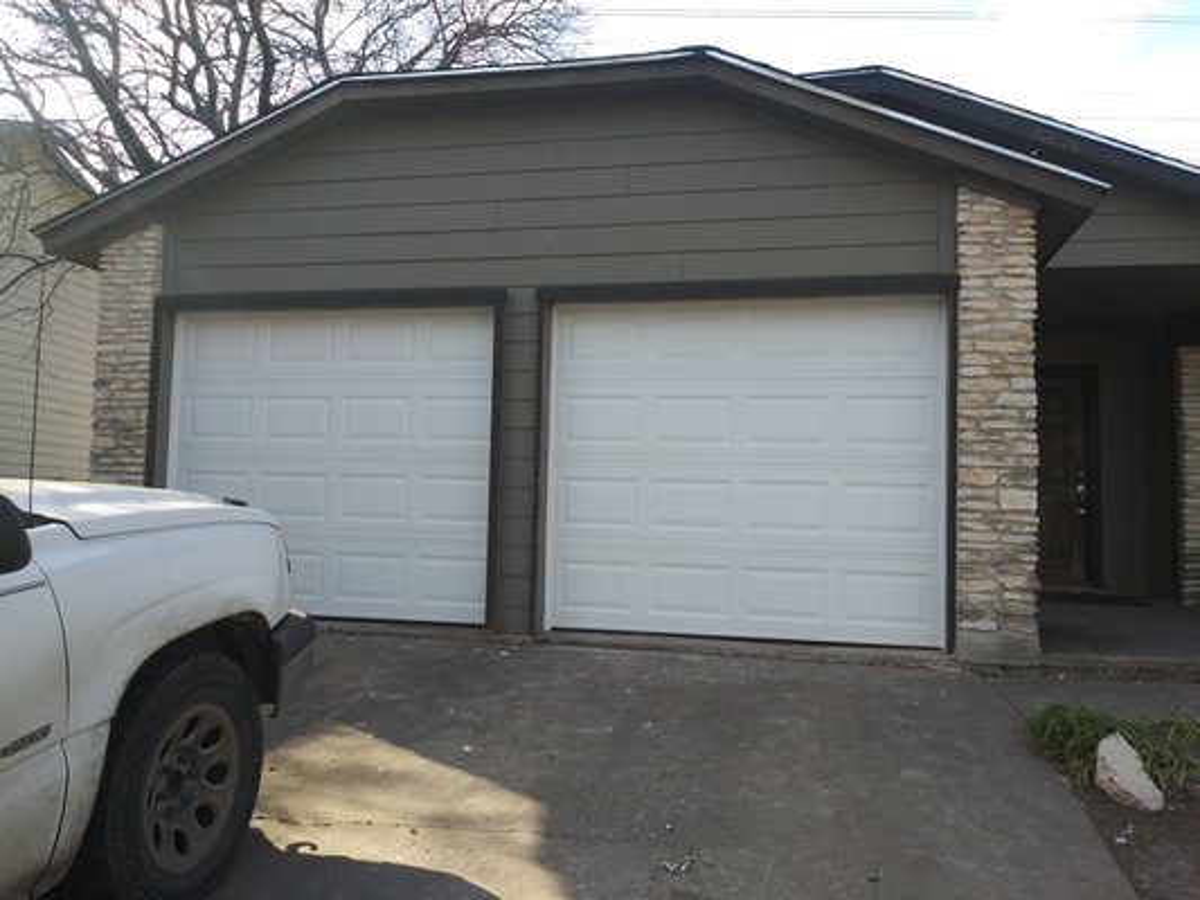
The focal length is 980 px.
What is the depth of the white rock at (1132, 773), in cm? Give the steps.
Edges: (1106, 735), (1154, 812)
Actual size: about 37.9 cm
Size in the image = sqrt((1154 - 1106)^2 + (812 - 735)^2) = 91 px
Depth = focal length * actual size / size in the image = 980 * 37.9 / 91 = 408.2 cm
